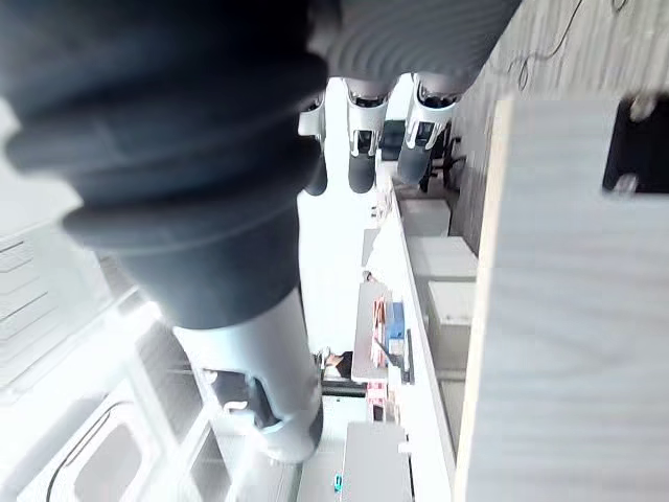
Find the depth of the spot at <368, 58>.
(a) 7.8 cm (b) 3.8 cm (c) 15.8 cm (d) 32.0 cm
(a)
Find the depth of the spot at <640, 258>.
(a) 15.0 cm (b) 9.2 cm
(a)
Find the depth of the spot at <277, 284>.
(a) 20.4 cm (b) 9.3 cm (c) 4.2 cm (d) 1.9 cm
(b)
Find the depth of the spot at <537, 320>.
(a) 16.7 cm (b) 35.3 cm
(a)
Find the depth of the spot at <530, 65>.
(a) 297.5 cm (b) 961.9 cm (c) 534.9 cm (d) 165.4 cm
(d)
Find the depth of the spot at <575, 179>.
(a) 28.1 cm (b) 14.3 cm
(b)
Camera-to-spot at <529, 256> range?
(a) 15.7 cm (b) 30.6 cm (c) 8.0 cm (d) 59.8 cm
(a)
